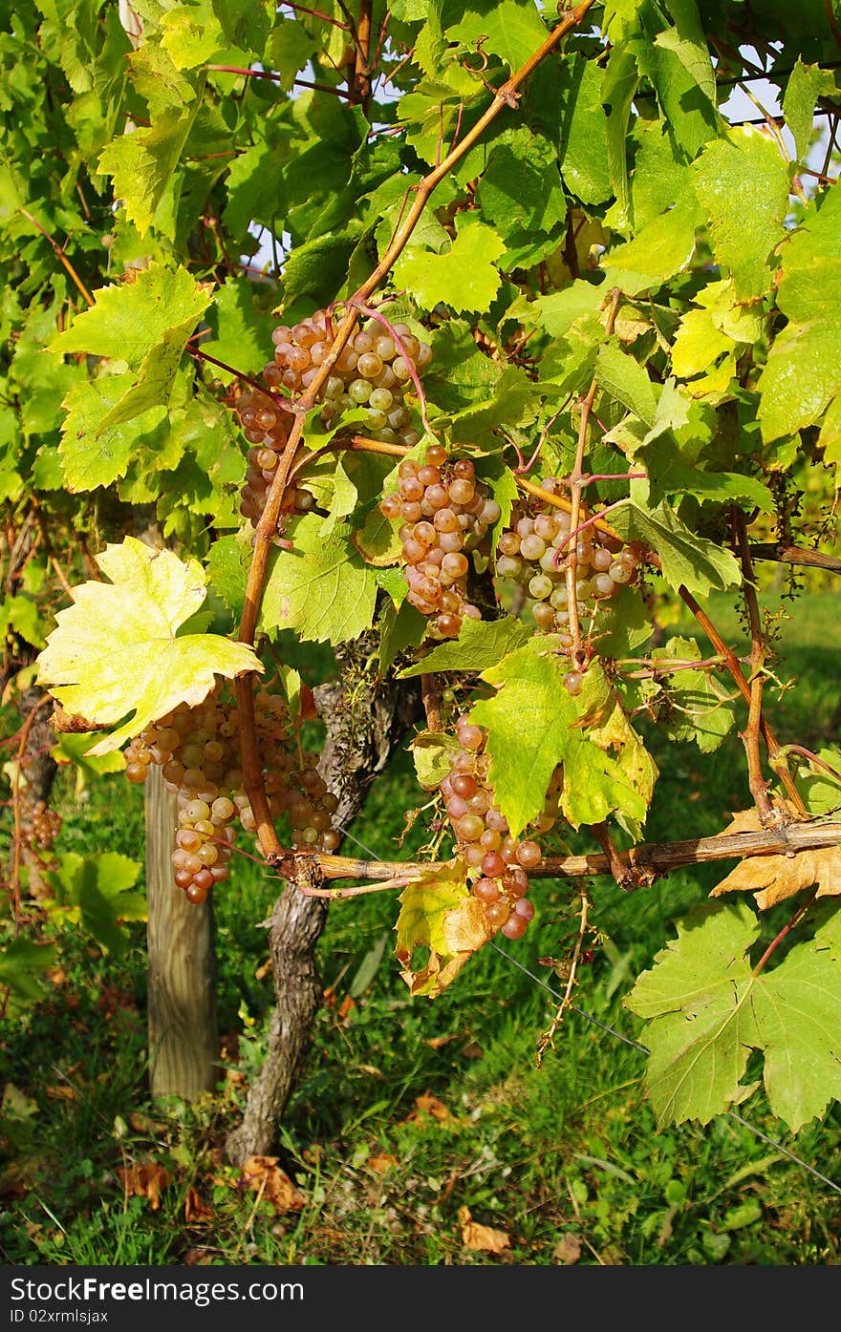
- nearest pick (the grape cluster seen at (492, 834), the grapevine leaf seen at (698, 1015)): The grape cluster
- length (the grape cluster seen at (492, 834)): 0.10 m
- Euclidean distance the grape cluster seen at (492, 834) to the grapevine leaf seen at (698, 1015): 0.19 m
